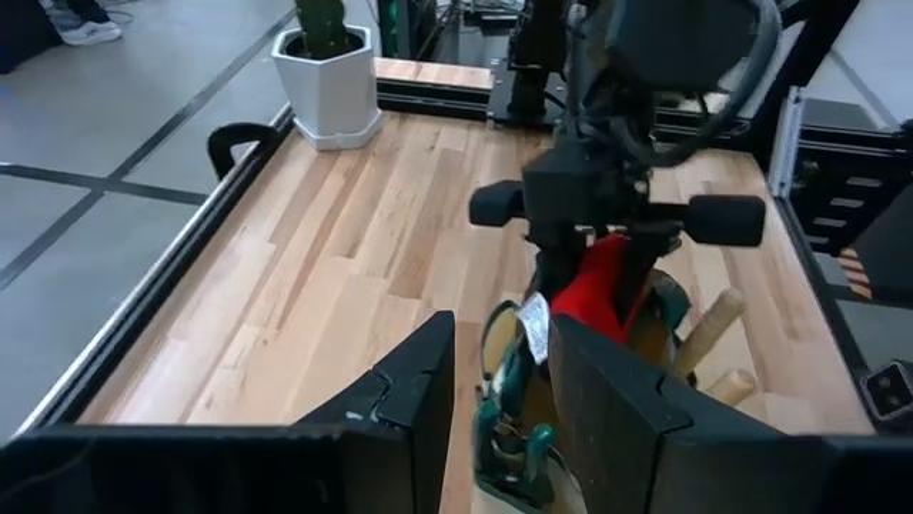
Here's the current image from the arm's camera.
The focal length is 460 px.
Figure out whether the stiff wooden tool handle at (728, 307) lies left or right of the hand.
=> The answer is right.
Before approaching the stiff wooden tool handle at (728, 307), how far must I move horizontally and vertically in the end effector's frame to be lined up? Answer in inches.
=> You'd move 6.3 inches right and 2.8 inches down.
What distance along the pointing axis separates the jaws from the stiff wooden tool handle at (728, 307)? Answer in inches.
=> Approximately 6.6 inches.
